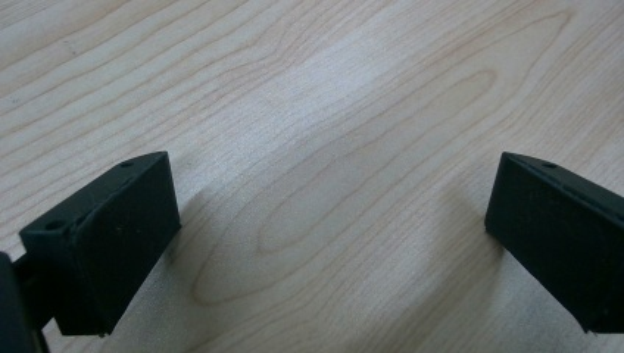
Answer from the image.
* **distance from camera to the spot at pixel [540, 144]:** 0.11 meters.
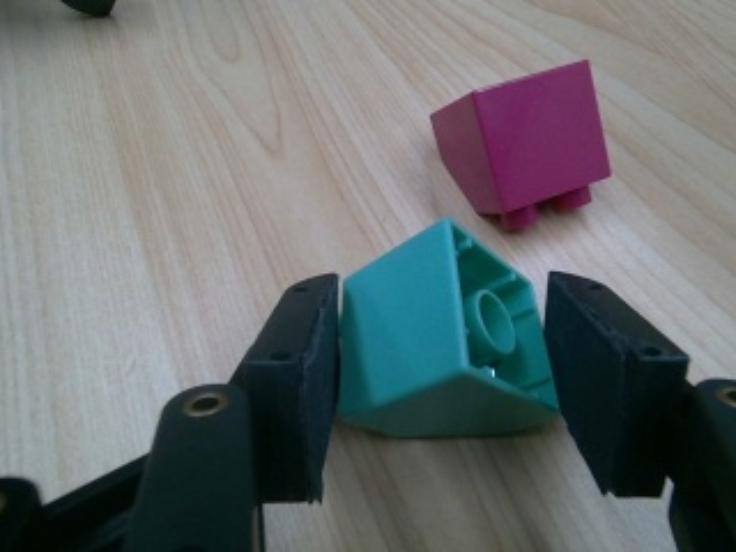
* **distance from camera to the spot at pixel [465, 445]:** 0.10 meters.
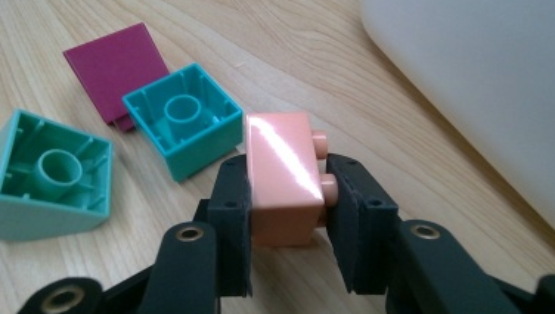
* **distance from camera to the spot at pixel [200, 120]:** 0.11 meters.
